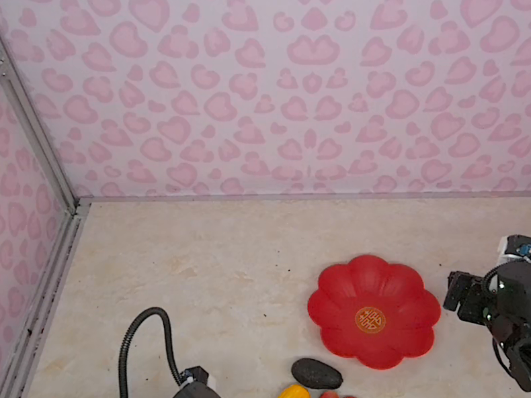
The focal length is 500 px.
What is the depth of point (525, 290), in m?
0.611
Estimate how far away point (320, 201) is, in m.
1.231
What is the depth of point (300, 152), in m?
1.173
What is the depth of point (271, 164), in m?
1.199
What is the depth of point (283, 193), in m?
1.264
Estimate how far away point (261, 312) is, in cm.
102.9
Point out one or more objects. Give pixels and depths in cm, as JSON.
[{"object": "red flower-shaped fruit bowl", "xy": [377, 313], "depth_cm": 102.3}]
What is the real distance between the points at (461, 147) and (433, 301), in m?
0.395
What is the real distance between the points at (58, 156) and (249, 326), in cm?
60.6
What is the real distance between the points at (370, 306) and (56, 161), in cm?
78.9
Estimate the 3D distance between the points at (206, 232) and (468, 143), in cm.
64.0
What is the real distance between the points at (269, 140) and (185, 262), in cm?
33.5
